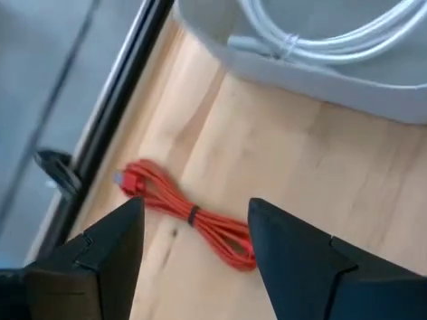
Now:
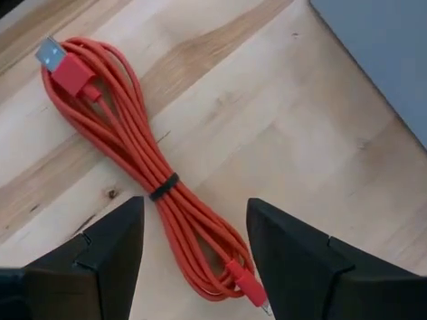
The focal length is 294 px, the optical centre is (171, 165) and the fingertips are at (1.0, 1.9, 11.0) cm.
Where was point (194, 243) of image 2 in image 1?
[222, 241]
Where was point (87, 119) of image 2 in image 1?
[146, 199]
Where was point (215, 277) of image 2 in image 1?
[240, 256]
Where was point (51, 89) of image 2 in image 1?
[125, 193]
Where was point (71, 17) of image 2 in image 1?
[123, 155]
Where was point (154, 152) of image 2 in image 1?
[181, 199]
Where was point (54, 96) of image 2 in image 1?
[128, 195]
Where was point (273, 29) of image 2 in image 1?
[221, 99]
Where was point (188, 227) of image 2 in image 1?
[215, 233]
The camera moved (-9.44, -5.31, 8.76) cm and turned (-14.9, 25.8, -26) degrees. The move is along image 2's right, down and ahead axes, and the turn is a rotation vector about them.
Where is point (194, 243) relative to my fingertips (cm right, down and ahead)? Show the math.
Same point in image 1: (222, 241)
Lens distortion: small
Corrected for the turn = (222, 241) rotated by (14.9, -25.8, 26) degrees = (69, 150)
Disparity in x = 69 - 194 = -125 px
Pixels from centre = 69 - 171 = -102 px
Depth = (focal length · move right - pixels from centre · move ahead) / disparity = (294 · (-9.44) - (-102) · 8.76) / (-125) = (-2775.36 - (-893.52)) / (-125) = -1881.84 / (-125) = 15.1 cm
Right of the camera = (x - centre x) · depth / focal length = (194 - 171) · 15.1 / 294 = 1.2 cm
Down from the camera = (y - centre y) · depth / focal length = (243 - 165) · 15.1 / 294 = 4.0 cm
Offset = (right, down, depth) - fingertips = (1.2, 4.0, 15.1) - (1.0, 1.9, 11.0) = (0.2, 2.1, 4.1) cm
Would the fingertips close on that exact spot? no
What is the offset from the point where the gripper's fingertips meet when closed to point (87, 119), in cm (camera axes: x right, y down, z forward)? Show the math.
Same point in image 1: (146, 199)
Lens distortion: small
Corrected for the turn = (146, 199) rotated by (14.9, -25.8, 26) degrees = (4, 72)
Disparity in x = 4 - 87 = -83 px
Pixels from centre = 4 - 171 = -167 px
Depth = (focal length · move right - pixels from centre · move ahead) / disparity = (294 · (-9.44) - (-167) · 8.76) / (-83) = (-2775.36 - (-1462.92)) / (-83) = -1312.44 / (-83) = 15.8 cm
Right of the camera = (x - centre x) · depth / focal length = (87 - 171) · 15.8 / 294 = -4.5 cm
Down from the camera = (y - centre y) · depth / focal length = (119 - 165) · 15.8 / 294 = -2.5 cm
Offset = (right, down, depth) - fingertips = (-4.5, -2.5, 15.8) - (1.0, 1.9, 11.0) = (-5.5, -4.4, 4.8) cm
Would the fingertips close on that exact spot? no
